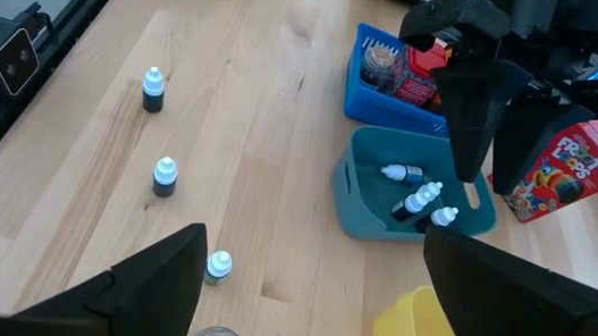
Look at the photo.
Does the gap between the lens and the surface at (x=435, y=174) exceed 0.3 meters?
Yes
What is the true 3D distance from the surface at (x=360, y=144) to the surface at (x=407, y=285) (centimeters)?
My estimate is 14.6 centimeters.
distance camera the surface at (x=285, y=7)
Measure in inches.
That's 20.1 inches.
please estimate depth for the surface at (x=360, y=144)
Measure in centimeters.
38.0 centimeters.
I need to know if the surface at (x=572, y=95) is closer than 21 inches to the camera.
Yes
